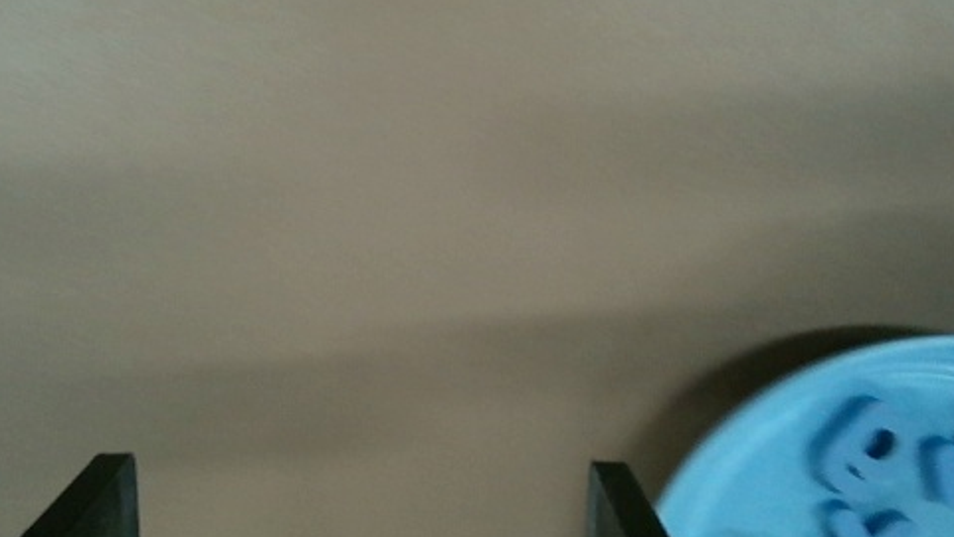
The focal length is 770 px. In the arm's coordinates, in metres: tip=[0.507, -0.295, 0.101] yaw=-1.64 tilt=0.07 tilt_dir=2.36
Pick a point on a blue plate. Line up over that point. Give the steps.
Blue plate: pixel (877, 476)
Where the gripper would land: (396, 339)
Error right in the image ≈ 0.164 m
Error up in the image ≈ -0.046 m
Image right, in the arm's axes = (cos(yaw), sin(yaw)) = (cos(-1.64), sin(-1.64)) = (-0.069, -0.998)
Image up, in the arm's axes = (-sin(yaw), cos(yaw)) = (0.998, -0.069)
Move = error right * image right + error up * image up = 0.164 * (-0.069, -0.998) + (-0.046) * (0.998, -0.069) = (-0.057, -0.160) m
Target = tip + move = (0.507, -0.295) + (-0.057, -0.160) = (0.450, -0.455) m
Length of the move = sqrt((-0.057)^2 + (-0.160)^2) = 0.170 m
Lined up already (within 0.02 m)? 0.170 >= 0.02, so no
